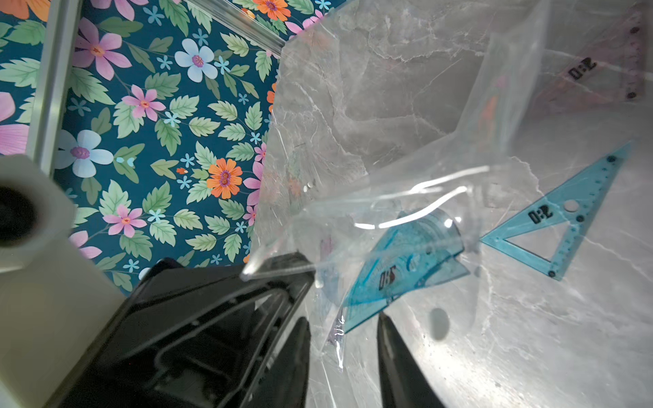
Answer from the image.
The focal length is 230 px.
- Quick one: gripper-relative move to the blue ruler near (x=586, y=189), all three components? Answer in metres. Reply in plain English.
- 0.206 m to the right, 0.009 m up and 0.112 m forward in the gripper frame.
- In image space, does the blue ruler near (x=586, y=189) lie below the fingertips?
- No.
